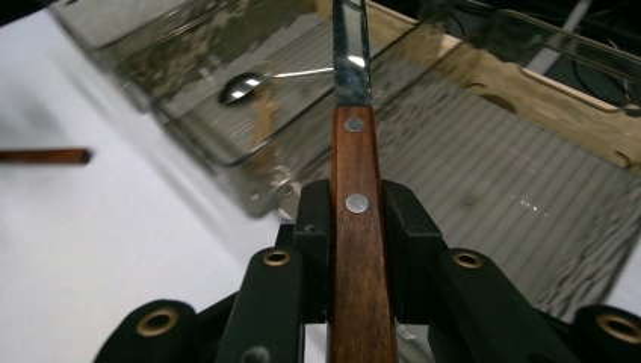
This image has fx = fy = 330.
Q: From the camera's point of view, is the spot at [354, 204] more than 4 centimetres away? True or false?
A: true
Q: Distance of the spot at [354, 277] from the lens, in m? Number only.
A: 0.075
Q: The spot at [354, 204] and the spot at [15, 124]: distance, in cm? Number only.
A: 41.8
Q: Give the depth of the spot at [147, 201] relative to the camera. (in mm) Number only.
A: 278
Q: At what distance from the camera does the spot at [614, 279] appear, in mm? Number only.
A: 155
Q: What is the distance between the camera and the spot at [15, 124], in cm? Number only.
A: 34.1
